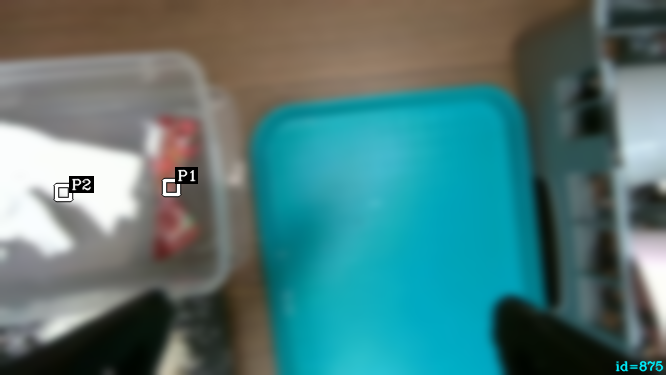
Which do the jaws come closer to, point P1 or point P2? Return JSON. {"estimate": "point P1"}
